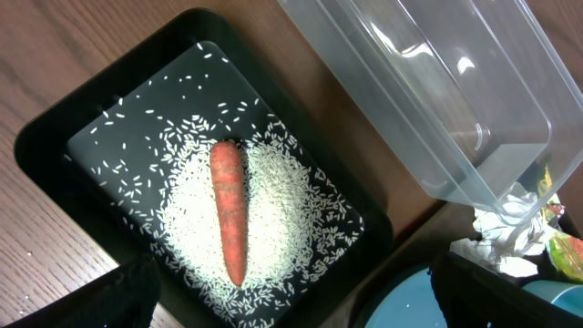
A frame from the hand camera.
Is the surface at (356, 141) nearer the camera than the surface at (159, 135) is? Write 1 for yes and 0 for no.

0

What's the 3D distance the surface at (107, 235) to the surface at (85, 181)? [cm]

5.4 cm.

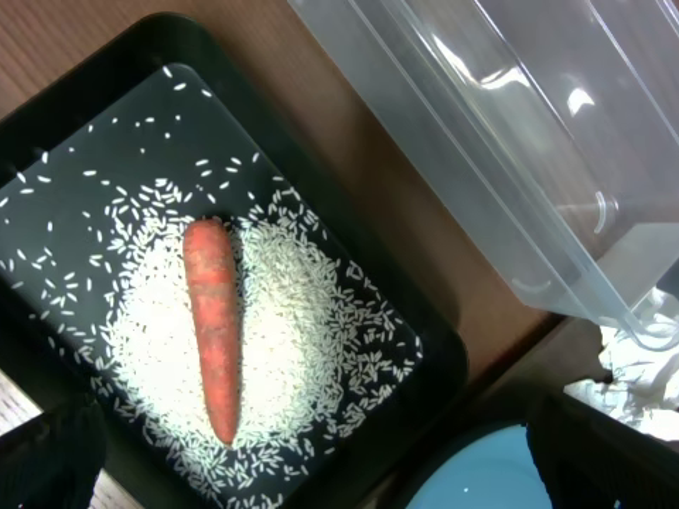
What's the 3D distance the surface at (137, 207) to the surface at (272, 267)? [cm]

8.7 cm.

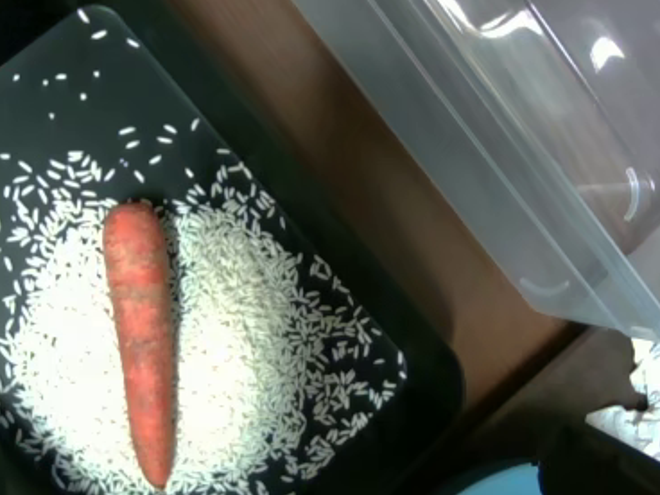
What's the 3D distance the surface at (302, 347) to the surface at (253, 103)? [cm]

12.5 cm.

